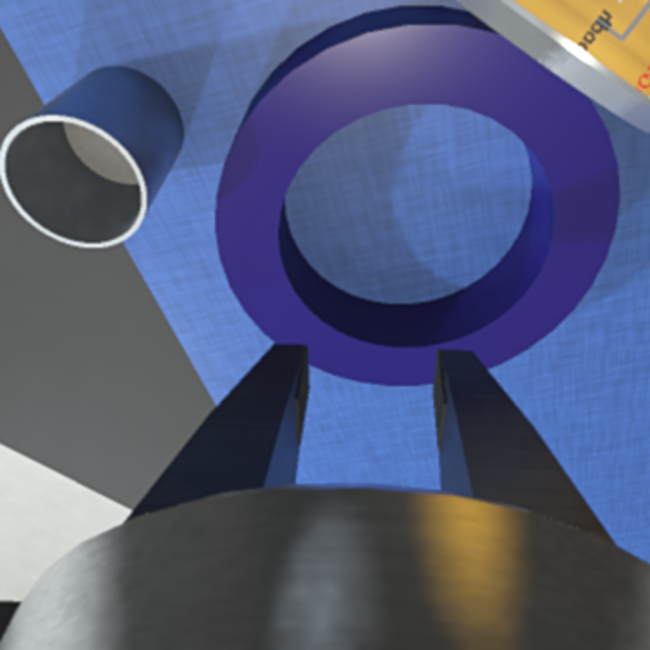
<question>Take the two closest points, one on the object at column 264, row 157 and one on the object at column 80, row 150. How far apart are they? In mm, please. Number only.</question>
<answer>13</answer>
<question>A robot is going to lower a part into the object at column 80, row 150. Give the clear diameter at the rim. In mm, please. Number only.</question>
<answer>30</answer>
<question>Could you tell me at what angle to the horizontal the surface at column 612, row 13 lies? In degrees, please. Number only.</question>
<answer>8</answer>
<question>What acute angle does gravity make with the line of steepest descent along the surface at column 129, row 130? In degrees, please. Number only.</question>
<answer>0</answer>
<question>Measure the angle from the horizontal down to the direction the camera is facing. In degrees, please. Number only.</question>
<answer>52</answer>
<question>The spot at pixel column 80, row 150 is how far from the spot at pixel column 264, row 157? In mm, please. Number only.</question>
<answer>56</answer>
